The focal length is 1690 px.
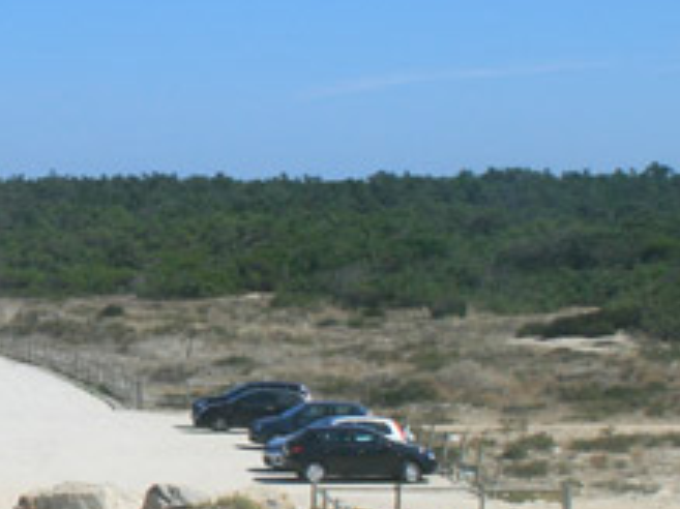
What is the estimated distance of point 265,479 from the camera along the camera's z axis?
29.7 m

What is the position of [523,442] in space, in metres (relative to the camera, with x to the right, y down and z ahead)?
(3.52, 3.76, 35.35)

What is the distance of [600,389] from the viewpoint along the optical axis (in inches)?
1817

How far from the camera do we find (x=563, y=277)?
81.2 m

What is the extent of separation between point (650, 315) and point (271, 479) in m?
34.3

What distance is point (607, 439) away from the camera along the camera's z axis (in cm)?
3620

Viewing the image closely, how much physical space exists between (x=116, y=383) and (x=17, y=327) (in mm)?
24644

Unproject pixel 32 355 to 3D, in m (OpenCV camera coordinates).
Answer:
(-9.50, 3.15, 52.49)

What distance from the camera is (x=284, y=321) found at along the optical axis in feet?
231

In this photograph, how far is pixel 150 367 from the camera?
53168mm

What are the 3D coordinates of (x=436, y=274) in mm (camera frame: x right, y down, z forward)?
(4276, 971, 82386)

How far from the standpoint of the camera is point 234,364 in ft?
176

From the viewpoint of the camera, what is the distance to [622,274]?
8091cm

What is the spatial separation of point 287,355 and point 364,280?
22.1 m

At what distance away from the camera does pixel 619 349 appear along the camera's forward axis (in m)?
57.3
